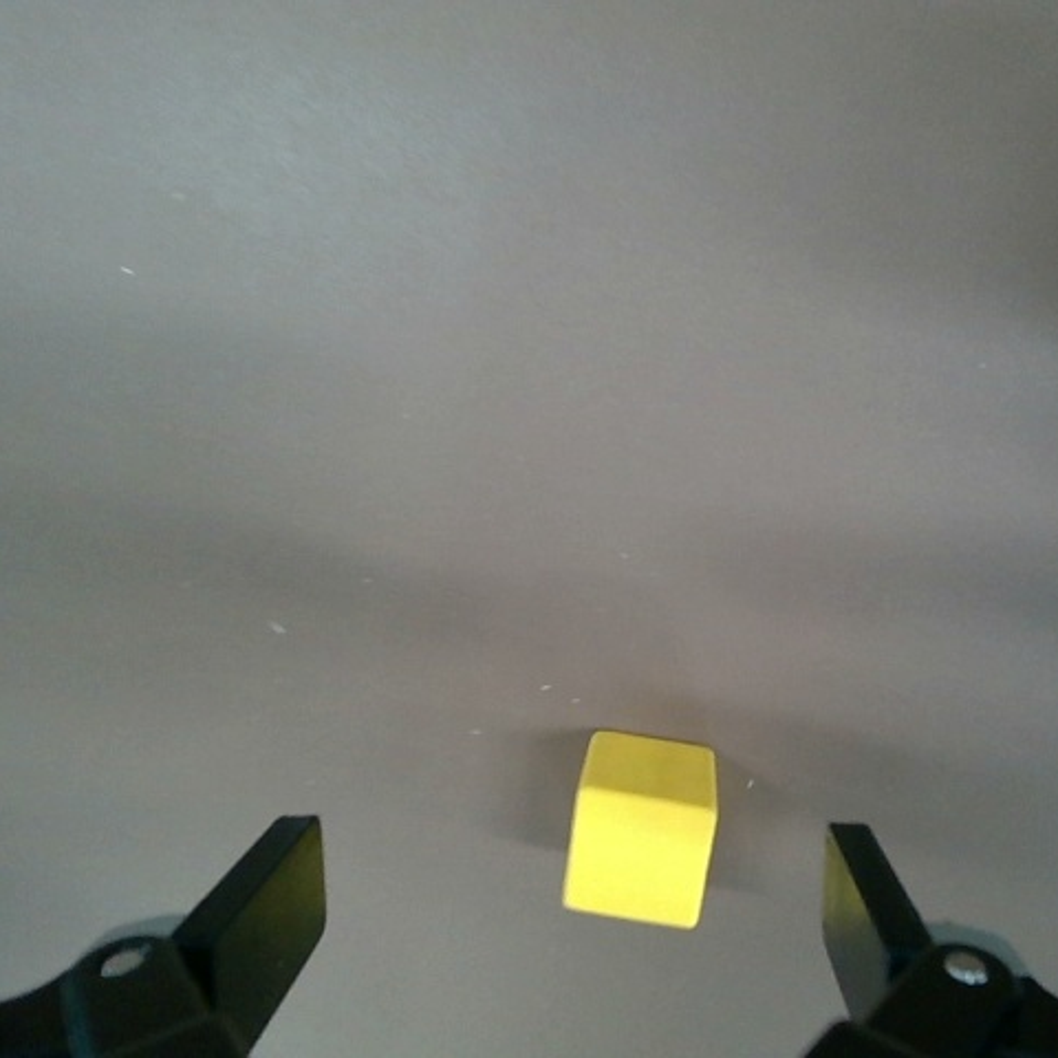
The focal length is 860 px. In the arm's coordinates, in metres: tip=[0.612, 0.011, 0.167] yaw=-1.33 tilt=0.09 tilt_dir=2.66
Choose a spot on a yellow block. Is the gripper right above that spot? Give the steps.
Yellow block: at (644, 805)
Where the gripper would land: (633, 604)
Error right in the picture ≈ 0.006 m
Error up in the picture ≈ -0.060 m
Picture right, in the arm's axes = (cos(yaw), sin(yaw)) = (cos(-1.33), sin(-1.33)) = (0.238, -0.971)
Picture up, in the arm's axes = (-sin(yaw), cos(yaw)) = (0.971, 0.238)
Move = error right × picture right + error up × picture up = 0.006 × (0.238, -0.971) + (-0.060) × (0.971, 0.238) = (-0.057, -0.020) m
Target = tip + move = (0.612, 0.011) + (-0.057, -0.020) = (0.555, -0.009) m
Length of the move = √((-0.057)² + (-0.020)²) = 0.060 m
Lined up (within 0.02 m)? 0.060 ≥ 0.02, so no
